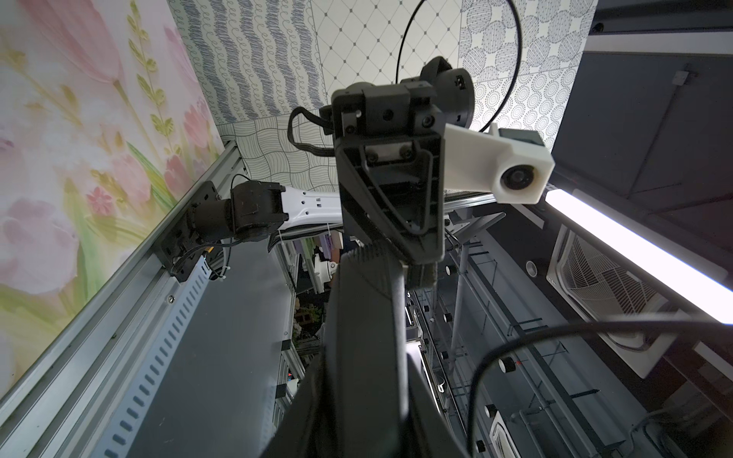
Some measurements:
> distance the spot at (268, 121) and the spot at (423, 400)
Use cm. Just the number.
72.5
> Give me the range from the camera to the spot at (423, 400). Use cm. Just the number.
7.1
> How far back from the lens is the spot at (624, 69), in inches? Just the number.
81.4
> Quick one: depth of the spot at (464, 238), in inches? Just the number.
29.0
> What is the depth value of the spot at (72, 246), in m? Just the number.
0.247
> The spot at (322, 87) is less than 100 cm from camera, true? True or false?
true
